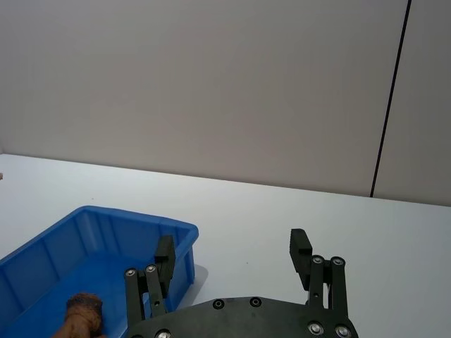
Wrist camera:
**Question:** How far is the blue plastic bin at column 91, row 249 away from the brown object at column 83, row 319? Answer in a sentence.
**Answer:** Measured point to point, the blue plastic bin at column 91, row 249 and the brown object at column 83, row 319 are 140 millimeters apart.

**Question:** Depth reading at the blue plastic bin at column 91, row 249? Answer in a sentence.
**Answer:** The blue plastic bin at column 91, row 249 is at a depth of 385 millimeters.

